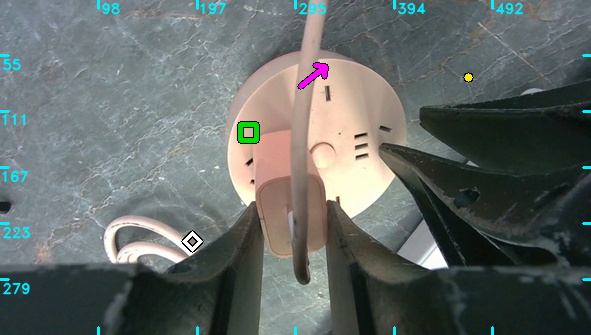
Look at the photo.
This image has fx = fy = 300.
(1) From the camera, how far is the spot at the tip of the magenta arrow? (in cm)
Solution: Approx. 14.2 centimetres.
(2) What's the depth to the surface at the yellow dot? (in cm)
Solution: Approx. 18.2 centimetres.
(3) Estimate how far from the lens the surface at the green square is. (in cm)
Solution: Approx. 15.0 centimetres.
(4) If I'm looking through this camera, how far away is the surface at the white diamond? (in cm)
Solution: Approx. 23.7 centimetres.
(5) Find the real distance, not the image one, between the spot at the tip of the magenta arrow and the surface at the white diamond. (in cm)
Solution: Approx. 17.2 centimetres.
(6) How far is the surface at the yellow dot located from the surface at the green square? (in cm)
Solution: Approx. 13.7 centimetres.
